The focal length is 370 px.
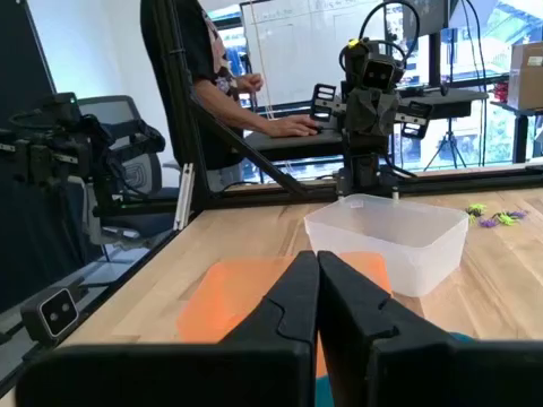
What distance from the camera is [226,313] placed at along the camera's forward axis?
1.397 feet

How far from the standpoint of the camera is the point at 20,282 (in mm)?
2263

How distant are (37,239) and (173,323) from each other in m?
2.35

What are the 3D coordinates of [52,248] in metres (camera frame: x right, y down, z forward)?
(-1.442, 0.294, 2.457)

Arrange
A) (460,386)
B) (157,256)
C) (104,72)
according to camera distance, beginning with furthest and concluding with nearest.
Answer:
(104,72) → (157,256) → (460,386)

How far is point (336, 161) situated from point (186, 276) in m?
0.79

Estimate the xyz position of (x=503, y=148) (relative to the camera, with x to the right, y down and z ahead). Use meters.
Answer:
(1.800, -0.425, 2.752)

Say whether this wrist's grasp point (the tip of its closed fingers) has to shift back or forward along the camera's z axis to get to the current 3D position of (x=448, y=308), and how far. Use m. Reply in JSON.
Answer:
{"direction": "forward", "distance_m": 0.276}

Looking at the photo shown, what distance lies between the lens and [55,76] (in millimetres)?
2433

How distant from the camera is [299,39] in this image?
313.0 cm

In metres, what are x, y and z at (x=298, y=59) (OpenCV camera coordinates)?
(0.234, -1.257, 3.181)

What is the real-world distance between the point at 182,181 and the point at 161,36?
288 millimetres

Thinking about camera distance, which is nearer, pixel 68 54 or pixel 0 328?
pixel 0 328

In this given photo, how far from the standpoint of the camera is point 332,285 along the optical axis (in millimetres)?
82

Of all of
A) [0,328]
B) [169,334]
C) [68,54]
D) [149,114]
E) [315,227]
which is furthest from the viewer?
[149,114]

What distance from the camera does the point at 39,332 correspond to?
16.43 inches

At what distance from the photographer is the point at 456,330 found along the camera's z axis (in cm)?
35.0

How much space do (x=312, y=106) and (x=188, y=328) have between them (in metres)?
0.39

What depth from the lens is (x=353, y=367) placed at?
0.223ft

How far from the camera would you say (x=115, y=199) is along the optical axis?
920 millimetres

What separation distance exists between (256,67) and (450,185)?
289.5cm

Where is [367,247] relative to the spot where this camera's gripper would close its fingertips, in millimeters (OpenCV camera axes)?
(99, 33, 323)

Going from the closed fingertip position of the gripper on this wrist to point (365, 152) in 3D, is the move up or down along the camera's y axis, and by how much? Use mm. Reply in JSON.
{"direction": "up", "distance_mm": 121}

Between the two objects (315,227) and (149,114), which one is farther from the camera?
(149,114)

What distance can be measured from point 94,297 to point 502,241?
573 mm

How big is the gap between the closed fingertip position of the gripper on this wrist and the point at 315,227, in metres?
0.39

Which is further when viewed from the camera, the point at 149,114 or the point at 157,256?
the point at 149,114
